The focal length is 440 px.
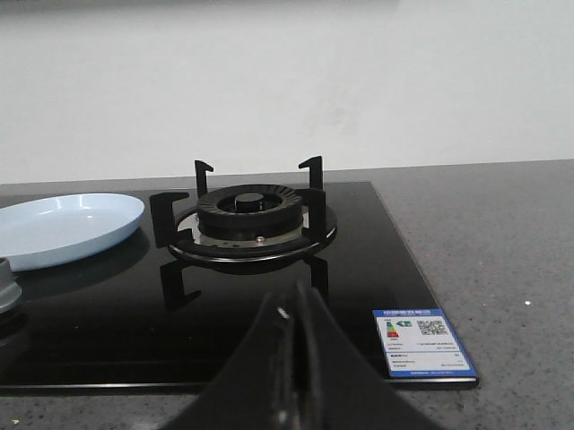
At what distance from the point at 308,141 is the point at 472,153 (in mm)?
264

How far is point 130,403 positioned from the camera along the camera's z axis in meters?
0.24

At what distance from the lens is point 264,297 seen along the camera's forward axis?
32.3 cm

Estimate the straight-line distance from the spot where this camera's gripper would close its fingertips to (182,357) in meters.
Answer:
0.17

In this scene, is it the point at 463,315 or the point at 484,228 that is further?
the point at 484,228

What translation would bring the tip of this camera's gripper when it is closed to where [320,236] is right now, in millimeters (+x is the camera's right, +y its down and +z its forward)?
(30, -3, 284)

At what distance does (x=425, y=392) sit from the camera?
0.773ft

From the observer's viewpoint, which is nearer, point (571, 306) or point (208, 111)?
point (571, 306)

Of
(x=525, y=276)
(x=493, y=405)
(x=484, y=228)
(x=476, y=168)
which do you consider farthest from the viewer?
(x=476, y=168)

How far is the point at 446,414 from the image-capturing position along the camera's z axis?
22.1cm

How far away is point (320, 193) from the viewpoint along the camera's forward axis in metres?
0.38

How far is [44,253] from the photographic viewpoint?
37.5 centimetres

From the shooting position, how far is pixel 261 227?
1.337 ft

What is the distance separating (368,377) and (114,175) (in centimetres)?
74.9

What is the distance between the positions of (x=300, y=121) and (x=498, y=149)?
0.32 meters

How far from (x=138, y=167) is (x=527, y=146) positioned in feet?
2.09

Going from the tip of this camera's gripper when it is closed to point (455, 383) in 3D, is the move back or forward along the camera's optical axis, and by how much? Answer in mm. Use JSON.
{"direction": "forward", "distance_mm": 117}

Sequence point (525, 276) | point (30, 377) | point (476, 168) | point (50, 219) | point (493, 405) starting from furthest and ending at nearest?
point (476, 168), point (50, 219), point (525, 276), point (30, 377), point (493, 405)

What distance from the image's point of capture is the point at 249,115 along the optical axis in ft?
2.33

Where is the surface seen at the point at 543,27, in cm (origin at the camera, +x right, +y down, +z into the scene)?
(37.7, -25.8, 64.8)

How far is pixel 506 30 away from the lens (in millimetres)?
651

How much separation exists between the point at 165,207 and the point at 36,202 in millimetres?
233

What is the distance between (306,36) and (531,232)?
0.42 m

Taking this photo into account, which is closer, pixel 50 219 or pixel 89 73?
pixel 50 219

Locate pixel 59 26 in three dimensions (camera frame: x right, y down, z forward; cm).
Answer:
(-33.9, -26.9, 67.3)

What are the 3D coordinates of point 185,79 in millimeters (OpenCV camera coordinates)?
(-155, -197, 694)

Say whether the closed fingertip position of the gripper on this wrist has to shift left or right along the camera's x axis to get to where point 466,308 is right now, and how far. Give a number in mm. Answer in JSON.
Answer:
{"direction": "right", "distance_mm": 125}
